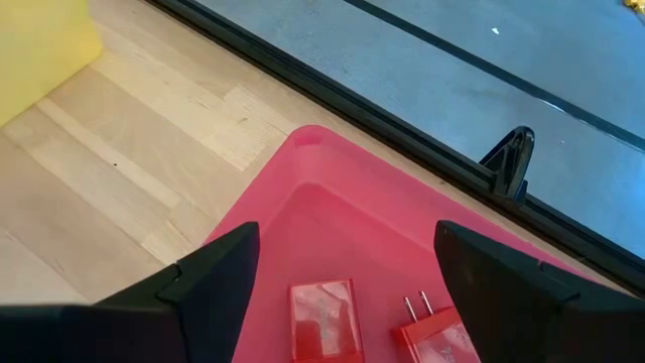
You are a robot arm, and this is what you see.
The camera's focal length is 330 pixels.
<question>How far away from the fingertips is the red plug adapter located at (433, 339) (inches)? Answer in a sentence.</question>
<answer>The gap between the jaw tips and the red plug adapter located at (433, 339) is about 5.9 inches.</answer>
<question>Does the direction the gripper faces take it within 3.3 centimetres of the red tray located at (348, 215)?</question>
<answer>no</answer>
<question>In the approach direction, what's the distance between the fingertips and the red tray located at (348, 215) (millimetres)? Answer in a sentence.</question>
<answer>Only counting the approach direction, the red tray located at (348, 215) is forward of the fingertip plane by 148 millimetres.</answer>
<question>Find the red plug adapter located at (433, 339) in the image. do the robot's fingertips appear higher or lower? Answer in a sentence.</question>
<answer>In the image, the robot's fingertips appear higher than the red plug adapter located at (433, 339).</answer>
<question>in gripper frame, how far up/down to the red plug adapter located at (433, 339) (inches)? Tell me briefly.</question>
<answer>Move 4.6 inches down.</answer>
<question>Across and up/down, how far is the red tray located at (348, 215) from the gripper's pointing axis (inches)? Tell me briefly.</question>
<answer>It's 0.4 inches right and 2.6 inches down.</answer>
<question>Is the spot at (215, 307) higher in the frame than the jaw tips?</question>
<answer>No.</answer>
